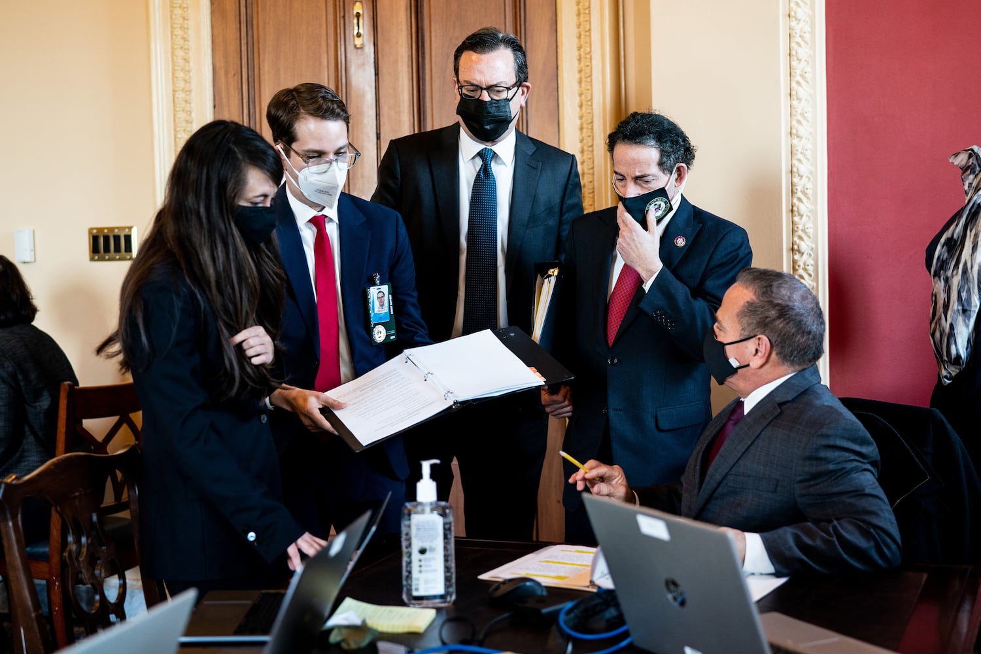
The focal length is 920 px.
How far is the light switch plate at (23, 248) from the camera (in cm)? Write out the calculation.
Endpoints: (23, 229), (24, 263)
Physical span ≈ 13.8 cm
Apparent span = √((24 - 23)² + (263 - 229)²) = 34 px
Depth = focal length · physical span / apparent span = 920 · 13.8 / 34 = 373.4 cm
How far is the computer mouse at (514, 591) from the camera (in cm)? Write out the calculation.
Endpoints: (489, 598), (546, 588)
Physical span ≈ 8.2 cm
Apparent span = √((546 - 489)² + (598 - 588)²) = 58 px
Depth = focal length · physical span / apparent span = 920 · 8.2 / 58 = 130.1 cm
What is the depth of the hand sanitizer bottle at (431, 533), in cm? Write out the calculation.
Endpoints: (426, 460), (429, 606)
Physical span ≈ 20.8 cm
Apparent span = √((429 - 426)² + (606 - 460)²) = 146 px
Depth = focal length · physical span / apparent span = 920 · 20.8 / 146 = 131.1 cm
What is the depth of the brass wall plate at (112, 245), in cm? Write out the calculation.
Endpoints: (88, 242), (137, 242)
Physical span ≈ 19.5 cm
Apparent span = 137 - 88 = 49 px
Depth = focal length · physical span / apparent span = 920 · 19.5 / 49 = 366.1 cm
